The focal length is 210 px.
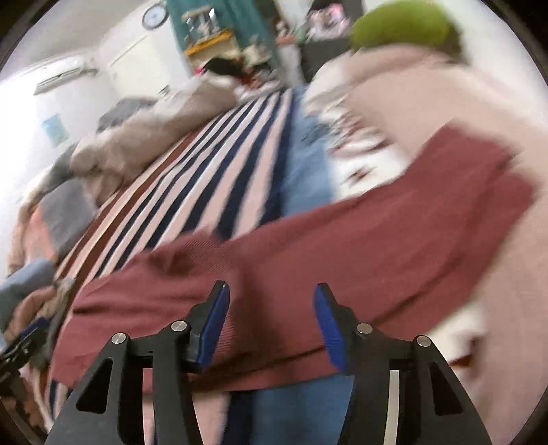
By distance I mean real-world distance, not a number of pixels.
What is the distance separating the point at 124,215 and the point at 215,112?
70.5cm

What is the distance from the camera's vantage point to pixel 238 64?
143.9 cm

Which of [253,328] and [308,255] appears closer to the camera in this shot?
[253,328]

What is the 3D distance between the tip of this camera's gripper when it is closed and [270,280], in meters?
0.05

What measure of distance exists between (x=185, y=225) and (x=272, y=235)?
0.532 ft

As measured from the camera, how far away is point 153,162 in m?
0.72

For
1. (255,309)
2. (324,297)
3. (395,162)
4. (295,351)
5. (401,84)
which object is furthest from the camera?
(401,84)

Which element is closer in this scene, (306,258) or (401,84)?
(306,258)

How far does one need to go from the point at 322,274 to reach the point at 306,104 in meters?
0.53

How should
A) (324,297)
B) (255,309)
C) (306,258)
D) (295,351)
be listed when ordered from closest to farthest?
(324,297) → (295,351) → (255,309) → (306,258)

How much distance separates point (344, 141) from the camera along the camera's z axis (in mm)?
332

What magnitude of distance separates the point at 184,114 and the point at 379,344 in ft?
3.21

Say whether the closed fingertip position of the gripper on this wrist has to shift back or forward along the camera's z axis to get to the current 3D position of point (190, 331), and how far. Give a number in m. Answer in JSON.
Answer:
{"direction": "back", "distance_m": 0.056}

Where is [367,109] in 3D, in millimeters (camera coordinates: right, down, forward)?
(194, -243, 328)

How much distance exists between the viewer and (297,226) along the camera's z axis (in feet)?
0.70

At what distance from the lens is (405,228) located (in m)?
0.16

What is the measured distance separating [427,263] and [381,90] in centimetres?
36.1

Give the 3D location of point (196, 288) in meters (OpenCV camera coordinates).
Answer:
(-0.065, 0.050, 0.178)

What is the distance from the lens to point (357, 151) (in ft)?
0.97

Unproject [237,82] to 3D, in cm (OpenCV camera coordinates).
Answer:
(-26.7, -131.0, 148.4)

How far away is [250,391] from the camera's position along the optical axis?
124mm

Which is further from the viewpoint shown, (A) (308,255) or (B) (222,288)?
(A) (308,255)

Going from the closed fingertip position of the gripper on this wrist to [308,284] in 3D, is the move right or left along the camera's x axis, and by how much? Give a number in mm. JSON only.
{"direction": "right", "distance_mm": 31}

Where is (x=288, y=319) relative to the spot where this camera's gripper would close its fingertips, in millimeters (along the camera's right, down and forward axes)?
(14, 28, 19)

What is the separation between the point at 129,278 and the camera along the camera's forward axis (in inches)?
8.08

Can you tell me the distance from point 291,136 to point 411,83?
0.29 meters

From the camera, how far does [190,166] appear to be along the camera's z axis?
51.2cm
